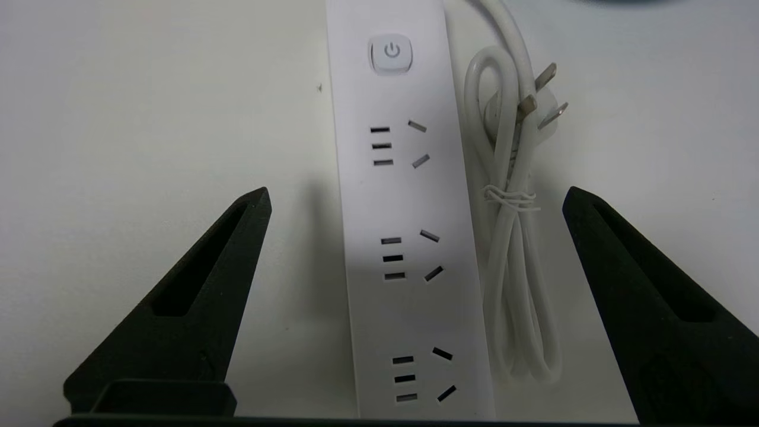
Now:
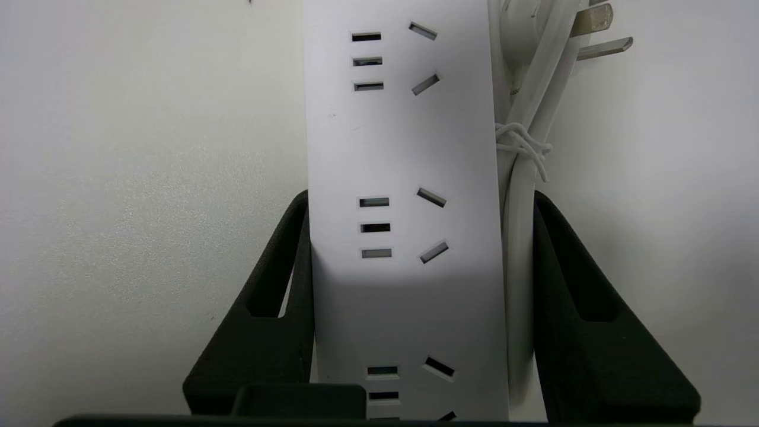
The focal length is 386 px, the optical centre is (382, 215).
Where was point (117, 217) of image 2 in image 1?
hidden
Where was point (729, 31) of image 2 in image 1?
[677, 112]
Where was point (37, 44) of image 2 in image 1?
[163, 113]
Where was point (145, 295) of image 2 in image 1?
hidden
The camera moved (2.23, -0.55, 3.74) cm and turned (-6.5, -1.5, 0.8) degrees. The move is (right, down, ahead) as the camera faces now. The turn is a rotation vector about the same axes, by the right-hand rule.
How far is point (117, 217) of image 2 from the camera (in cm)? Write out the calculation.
Same point in image 1: hidden, so can't triangulate
Depth by eye: about 12.8 cm
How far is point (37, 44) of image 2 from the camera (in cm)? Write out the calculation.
Same point in image 1: (163, 113)
Lens distortion: small
Without the rotation = (163, 113) rotated by (6.5, 1.5, -0.8) degrees = (167, 70)
Shift in x = 167 - 37 = 130 px
Pixels from centre = 167 - 382 = -215 px
Depth = (focal length * move right - pixels from centre * move ahead) / shift = (386 * 2.23 - (-215) * 3.74) / 130 = (860.78 - (-804.1)) / 130 = 1664.88 / 130 = 12.8 cm
